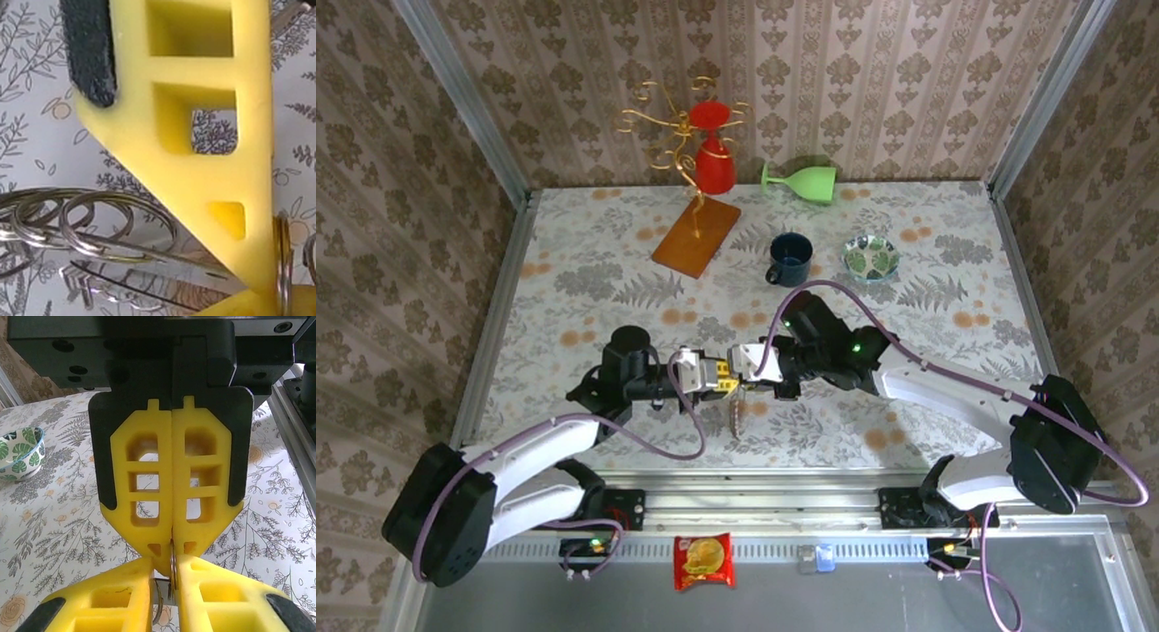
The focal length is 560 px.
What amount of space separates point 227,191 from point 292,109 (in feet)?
0.62

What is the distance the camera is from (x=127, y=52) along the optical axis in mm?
73

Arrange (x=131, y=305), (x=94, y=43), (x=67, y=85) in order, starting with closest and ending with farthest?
(x=94, y=43) → (x=131, y=305) → (x=67, y=85)

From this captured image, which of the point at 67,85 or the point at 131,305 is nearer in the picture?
the point at 131,305

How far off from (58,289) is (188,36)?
172 mm

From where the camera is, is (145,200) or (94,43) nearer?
(94,43)

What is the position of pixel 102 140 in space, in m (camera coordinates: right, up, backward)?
(-0.007, 0.003, -0.077)

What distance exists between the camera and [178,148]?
79mm

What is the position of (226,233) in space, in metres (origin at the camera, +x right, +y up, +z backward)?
(0.009, -0.010, -0.078)

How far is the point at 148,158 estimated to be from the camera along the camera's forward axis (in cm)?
7.7

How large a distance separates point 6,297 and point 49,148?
6.0 centimetres

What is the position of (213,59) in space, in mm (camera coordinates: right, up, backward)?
(7, 12, -71)

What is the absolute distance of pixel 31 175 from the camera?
0.25 meters

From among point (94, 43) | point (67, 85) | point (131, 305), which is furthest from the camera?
point (67, 85)

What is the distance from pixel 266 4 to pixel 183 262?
16.7 cm

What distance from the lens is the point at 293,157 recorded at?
0.25m

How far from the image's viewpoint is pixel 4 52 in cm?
26.0

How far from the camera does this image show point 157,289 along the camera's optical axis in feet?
0.77

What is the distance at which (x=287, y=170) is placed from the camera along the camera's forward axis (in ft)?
0.81

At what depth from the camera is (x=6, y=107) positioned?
0.25 metres

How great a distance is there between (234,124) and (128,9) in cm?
18.6
